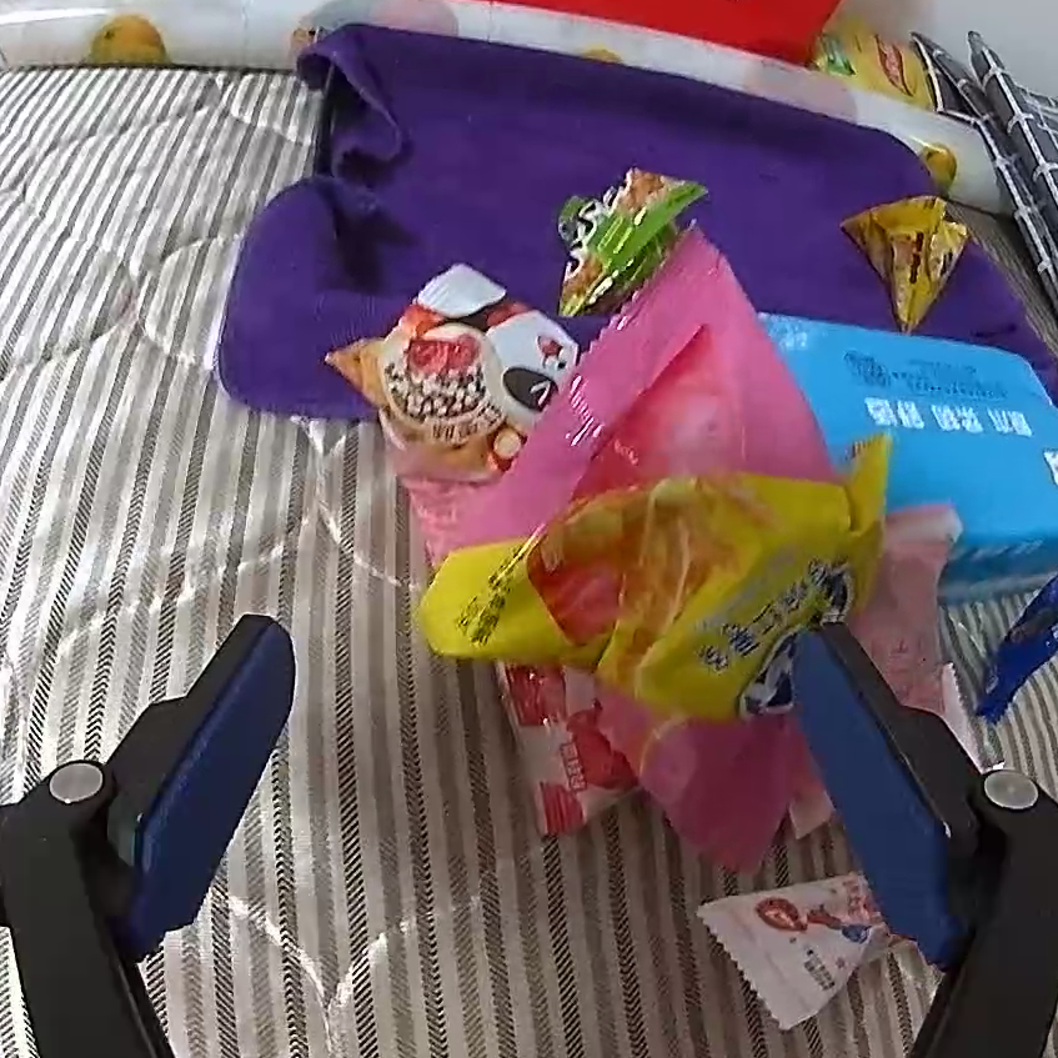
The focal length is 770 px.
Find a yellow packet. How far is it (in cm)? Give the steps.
Position in the image: (677, 588)
Endpoints: (643, 487), (690, 714)
Span in pixels = √((690 − 643)² + (714 − 487)²) = 232 px
True span ≈ 4.4 cm
Depth = focal length × true span / span in pixels = 770 × 4.4 / 232 = 14.6 cm
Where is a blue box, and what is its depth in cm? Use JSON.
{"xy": [976, 430], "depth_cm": 22.1}
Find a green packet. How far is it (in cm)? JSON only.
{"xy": [622, 232], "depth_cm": 25.3}
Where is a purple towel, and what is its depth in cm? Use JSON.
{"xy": [455, 149], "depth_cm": 34.2}
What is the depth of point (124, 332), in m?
0.236
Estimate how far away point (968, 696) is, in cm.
22.8
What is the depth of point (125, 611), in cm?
17.9
